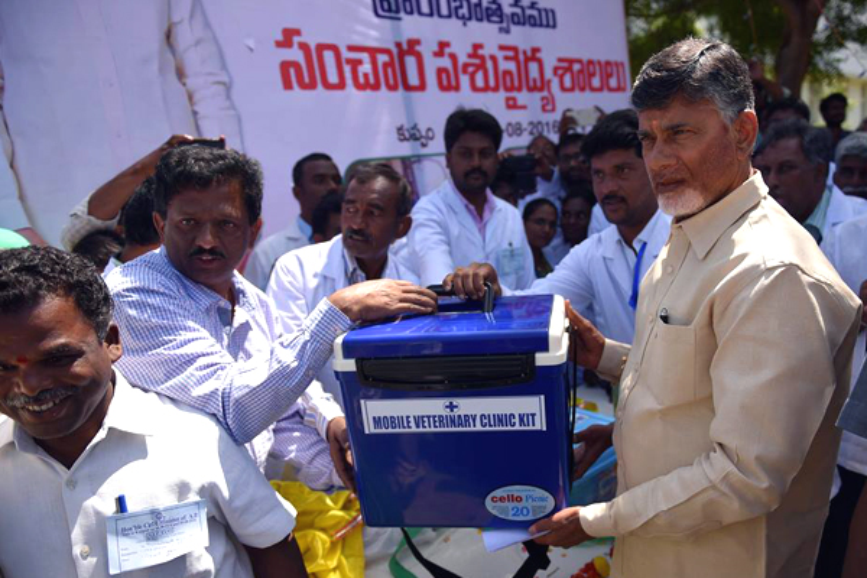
Looking at this picture, how long is the blue plastic lid at <458, 331>, in centimetres? Digits only.
29
Determine the physical width of the blue cooler box at <458, 413>. Use centimetres. Digits only.
34
Which is farther away in this picture, the doctor in white coat at <346, 252> or the blue plastic lid at <458, 331>?
doctor in white coat
When you look at this photo, can you tell me which of the two, the blue lanyard at <637, 278> or the blue cooler box at <458, 413>, is positioned farther away from the camera that took it?
blue lanyard
